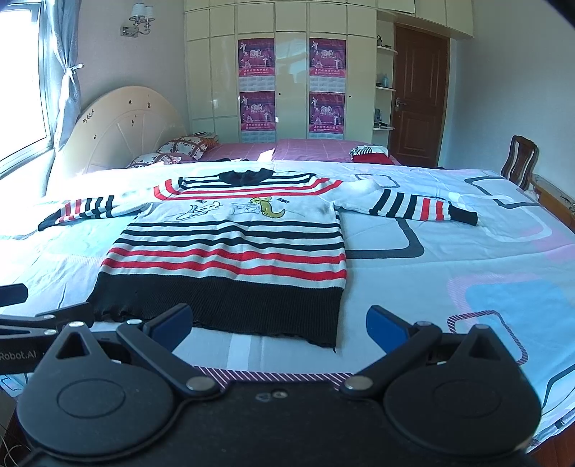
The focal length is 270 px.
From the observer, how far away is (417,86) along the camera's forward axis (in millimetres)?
2820

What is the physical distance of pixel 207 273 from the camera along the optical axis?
15.56 inches

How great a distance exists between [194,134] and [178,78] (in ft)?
2.331

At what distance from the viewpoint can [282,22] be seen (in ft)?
6.961

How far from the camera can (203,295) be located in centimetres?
35.6

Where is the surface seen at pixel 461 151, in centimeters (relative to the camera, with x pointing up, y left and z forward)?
(126.0, -239.9, 286.5)

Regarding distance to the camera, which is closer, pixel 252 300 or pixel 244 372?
pixel 244 372

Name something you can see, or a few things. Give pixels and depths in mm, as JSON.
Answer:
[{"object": "cream wardrobe", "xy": [287, 72], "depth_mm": 2476}, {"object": "pink-covered bed", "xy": [308, 149], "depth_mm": 2032}, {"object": "brown door", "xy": [418, 93], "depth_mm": 2882}]

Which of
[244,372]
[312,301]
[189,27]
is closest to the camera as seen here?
[244,372]

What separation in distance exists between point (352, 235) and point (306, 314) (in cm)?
21.6

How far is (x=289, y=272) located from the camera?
398mm

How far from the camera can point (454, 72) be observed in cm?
255.3

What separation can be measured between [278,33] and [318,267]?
2913 millimetres

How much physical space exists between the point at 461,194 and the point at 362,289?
541 millimetres

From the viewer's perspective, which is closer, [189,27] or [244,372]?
[244,372]

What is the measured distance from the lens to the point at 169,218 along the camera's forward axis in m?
0.550

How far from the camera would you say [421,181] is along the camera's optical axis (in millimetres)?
737

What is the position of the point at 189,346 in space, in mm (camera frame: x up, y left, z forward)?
(-120, 110, 287)
